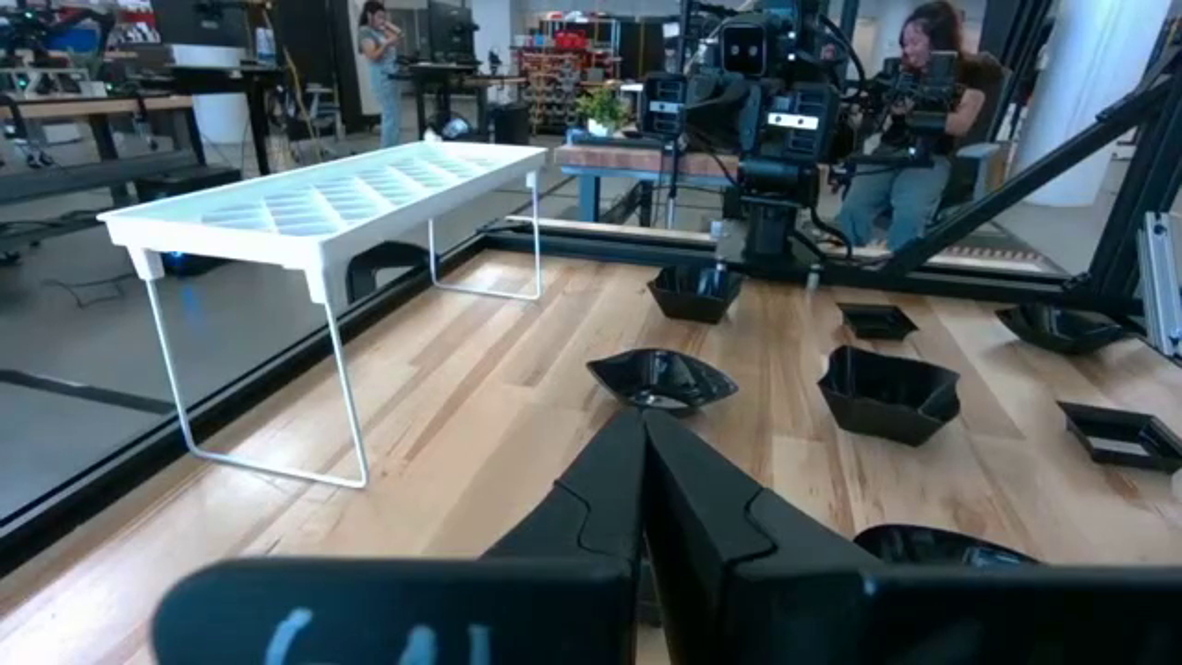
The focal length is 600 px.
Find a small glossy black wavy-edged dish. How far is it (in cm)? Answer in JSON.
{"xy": [658, 379], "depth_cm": 46.5}
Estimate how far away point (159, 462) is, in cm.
36.5
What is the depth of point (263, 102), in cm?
316.2
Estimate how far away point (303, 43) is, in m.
3.37
